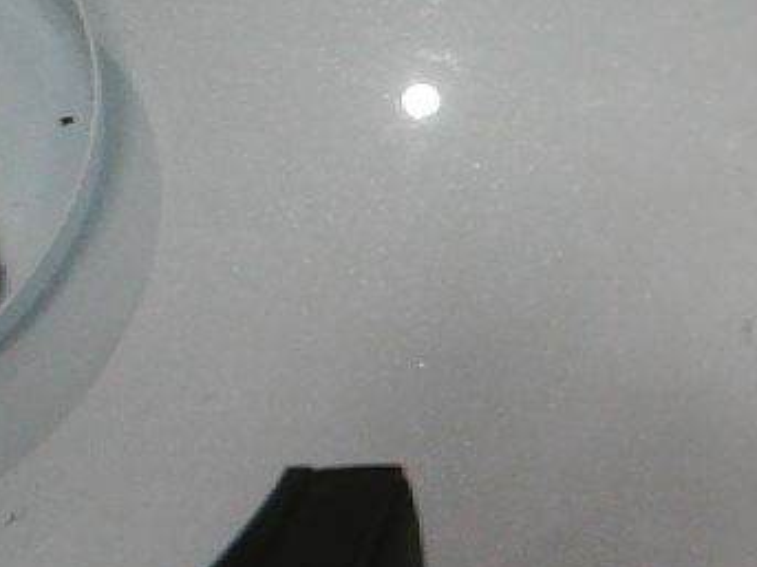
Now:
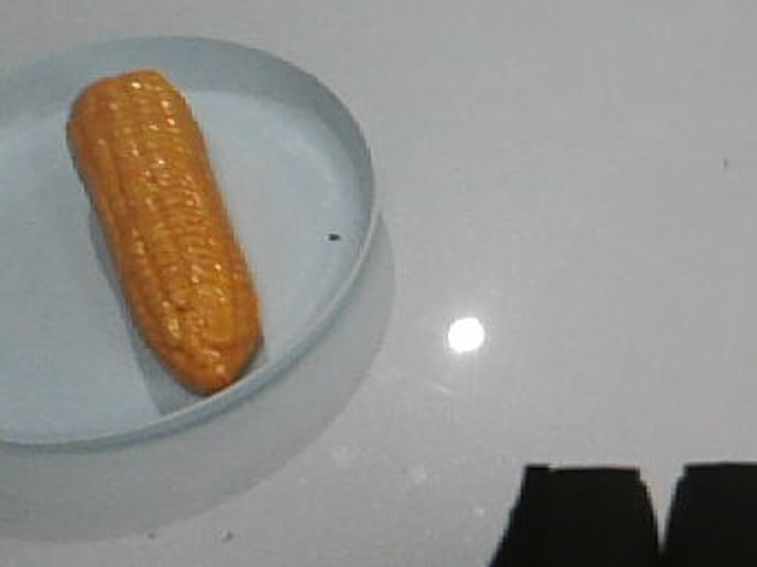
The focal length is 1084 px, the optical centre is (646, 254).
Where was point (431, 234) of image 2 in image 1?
[190, 92]
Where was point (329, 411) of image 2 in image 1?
[101, 343]
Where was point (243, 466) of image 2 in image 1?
[9, 431]
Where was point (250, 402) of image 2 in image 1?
[3, 350]
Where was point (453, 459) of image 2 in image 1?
[261, 375]
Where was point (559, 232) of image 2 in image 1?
[350, 58]
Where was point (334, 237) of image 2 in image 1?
[67, 119]
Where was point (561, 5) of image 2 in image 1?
out of view
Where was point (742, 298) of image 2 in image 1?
[588, 102]
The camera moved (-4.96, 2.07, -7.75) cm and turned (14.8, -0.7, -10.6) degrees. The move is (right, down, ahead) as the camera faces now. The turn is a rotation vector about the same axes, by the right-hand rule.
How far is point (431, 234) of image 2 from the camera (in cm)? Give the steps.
Same point in image 1: (190, 92)
Lens distortion: small
With the camera's turn undone = (190, 92) rotated by (-14.8, 0.7, 10.6) degrees = (223, 294)
Disparity in x = 223 − 431 = -208 px
Pixels from centre = 223 − 646 = -423 px
Depth = (focal length × move right − pixels from centre × move ahead) / disparity = (1084 × (-4.96) − (-423) × (-7.75)) / (-208) = (-5376.64 − 3278.25) / (-208) = -8654.89 / (-208) = 41.6 cm
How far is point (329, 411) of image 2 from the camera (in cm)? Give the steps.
Same point in image 1: (101, 343)
Lens distortion: small
With the camera's turn undone = (101, 343) rotated by (-14.8, 0.7, 10.6) degrees = (60, 527)
Disparity in x = 60 − 329 = -269 px
Pixels from centre = 60 − 646 = -586 px
Depth = (focal length × move right − pixels from centre × move ahead) / disparity = (1084 × (-4.96) − (-586) × (-7.75)) / (-269) = (-5376.64 − 4541.5) / (-269) = -9918.14 / (-269) = 36.9 cm
